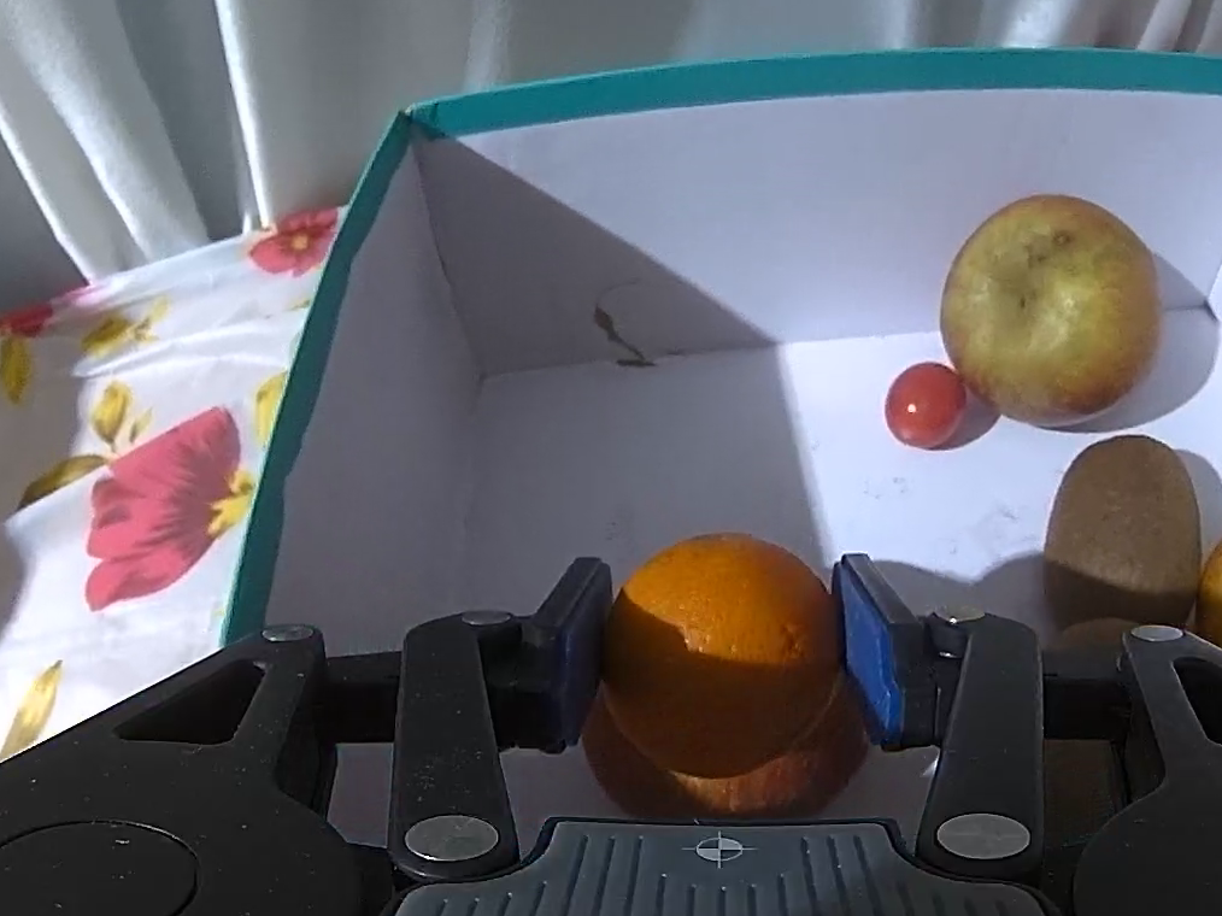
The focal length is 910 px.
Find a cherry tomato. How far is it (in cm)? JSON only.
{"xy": [926, 407], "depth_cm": 26.6}
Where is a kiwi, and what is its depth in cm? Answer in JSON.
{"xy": [1124, 534], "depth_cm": 21.1}
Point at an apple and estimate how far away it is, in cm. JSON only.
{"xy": [1052, 311], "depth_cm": 24.5}
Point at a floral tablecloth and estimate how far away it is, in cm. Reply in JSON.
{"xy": [52, 480], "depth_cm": 28.2}
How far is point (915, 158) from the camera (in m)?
0.26
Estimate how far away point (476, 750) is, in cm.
7.4
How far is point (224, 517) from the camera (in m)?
0.27
